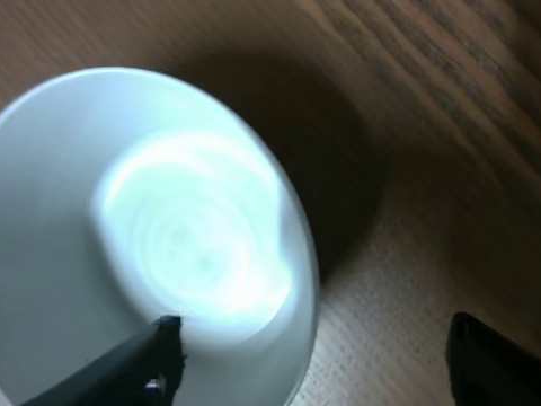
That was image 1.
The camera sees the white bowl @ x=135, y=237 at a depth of 154 millimetres.
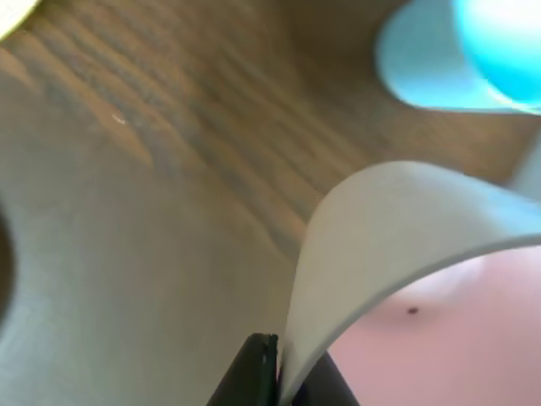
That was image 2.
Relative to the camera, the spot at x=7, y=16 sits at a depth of 204 millimetres.
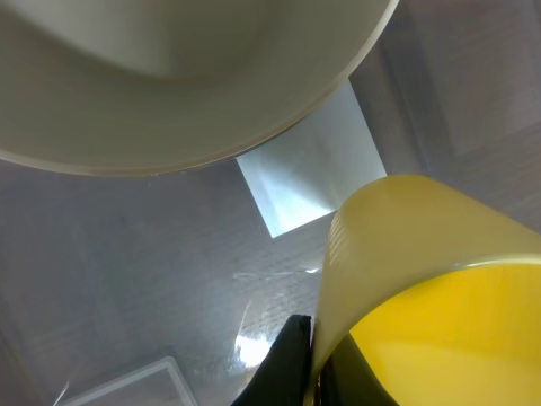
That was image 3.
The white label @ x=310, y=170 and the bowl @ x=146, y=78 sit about 90 millimetres from each other.
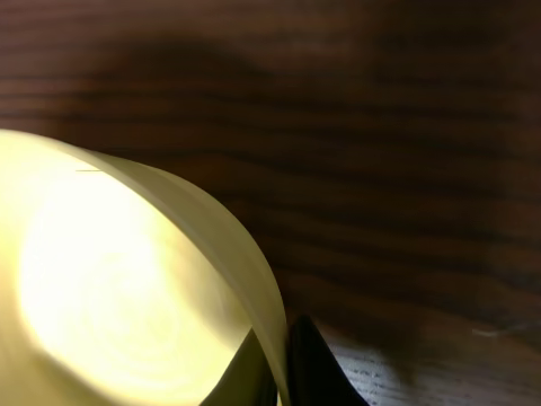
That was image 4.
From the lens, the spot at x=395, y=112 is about 102 millimetres away.
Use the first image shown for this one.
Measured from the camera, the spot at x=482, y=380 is 73 millimetres away.
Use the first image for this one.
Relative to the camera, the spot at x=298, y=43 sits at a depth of 133 millimetres.
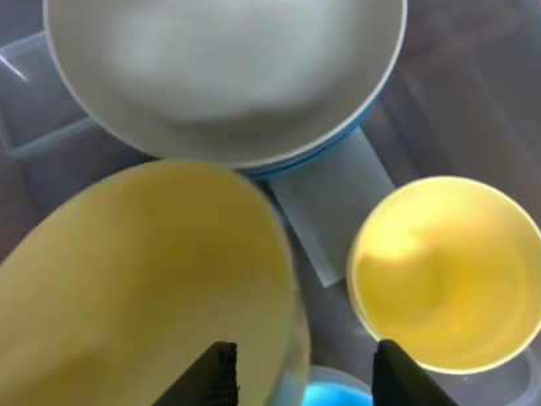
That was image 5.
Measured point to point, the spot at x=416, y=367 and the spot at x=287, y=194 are 203 millimetres apart.
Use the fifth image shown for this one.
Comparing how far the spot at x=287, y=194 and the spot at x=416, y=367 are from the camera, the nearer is the spot at x=416, y=367.
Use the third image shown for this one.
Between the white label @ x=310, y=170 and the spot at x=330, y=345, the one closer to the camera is the spot at x=330, y=345.
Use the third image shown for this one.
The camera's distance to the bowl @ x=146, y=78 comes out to 175 millimetres.
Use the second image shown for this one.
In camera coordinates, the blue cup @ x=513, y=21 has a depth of 236 millimetres.
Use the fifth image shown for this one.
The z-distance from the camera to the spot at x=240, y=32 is 271 millimetres.
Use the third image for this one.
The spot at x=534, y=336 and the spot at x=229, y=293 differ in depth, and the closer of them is the spot at x=534, y=336.
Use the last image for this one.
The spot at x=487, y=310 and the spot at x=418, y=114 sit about 146 millimetres from each other.
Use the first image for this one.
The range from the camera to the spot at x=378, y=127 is 126 millimetres.
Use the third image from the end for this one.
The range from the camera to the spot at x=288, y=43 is 149 millimetres.
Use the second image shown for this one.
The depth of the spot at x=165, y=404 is 251 millimetres.
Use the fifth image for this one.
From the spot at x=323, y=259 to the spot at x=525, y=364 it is 139 millimetres.
